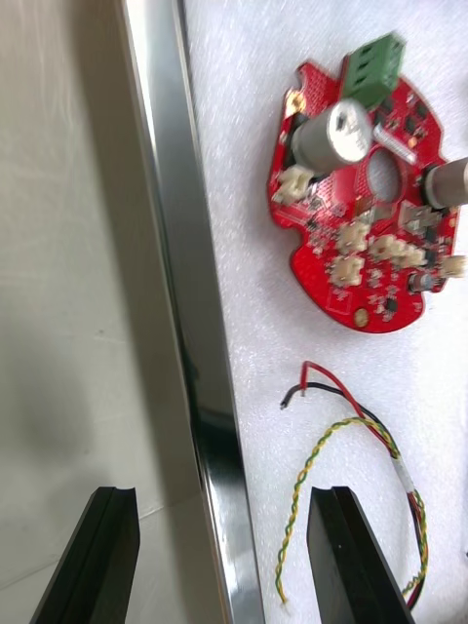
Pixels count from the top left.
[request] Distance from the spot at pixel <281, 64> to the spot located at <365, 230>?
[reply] 6.0 centimeters
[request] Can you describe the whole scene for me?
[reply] A red circuit board with silver cylindrical parts, pale connectors and a green terminal block lies on a white surface, with a bundle of red, black, yellow and green wires below it. A shiny metal edge runs down the middle of the view, with a plain greyish floor-like surface to its left. Two dark gripper fingers reach in from the bottom.
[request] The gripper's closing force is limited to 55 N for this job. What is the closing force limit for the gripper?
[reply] 55 N
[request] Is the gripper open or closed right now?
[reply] It is open.
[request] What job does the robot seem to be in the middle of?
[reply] It seems to be handling electronic parts, perhaps getting ready to pick up or connect some wires.
